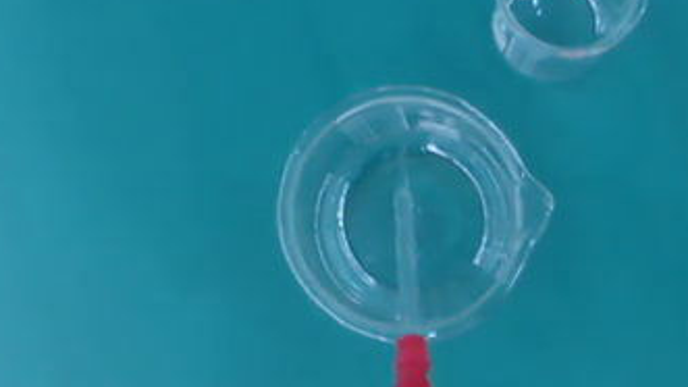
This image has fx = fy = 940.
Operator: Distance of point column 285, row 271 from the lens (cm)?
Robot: Roughly 43.5 cm from the viewpoint.
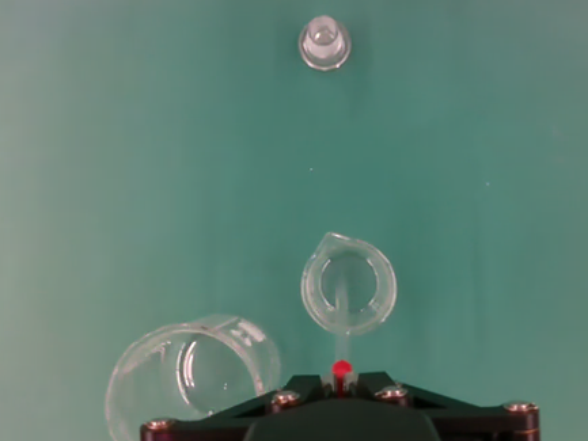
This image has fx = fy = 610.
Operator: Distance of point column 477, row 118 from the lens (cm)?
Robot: Roughly 44.7 cm from the viewpoint.
